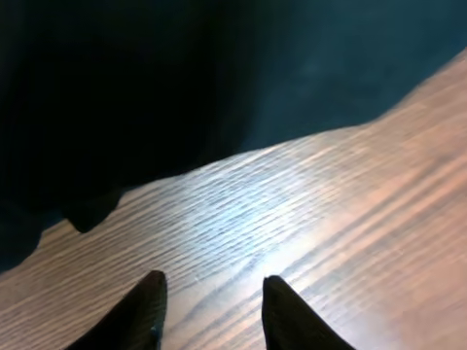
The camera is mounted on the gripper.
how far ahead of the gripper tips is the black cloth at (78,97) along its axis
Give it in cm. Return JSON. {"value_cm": 4.4}
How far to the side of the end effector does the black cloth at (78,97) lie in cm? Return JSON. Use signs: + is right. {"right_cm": -5.0}
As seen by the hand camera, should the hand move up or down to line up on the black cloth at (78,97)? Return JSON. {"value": "up"}
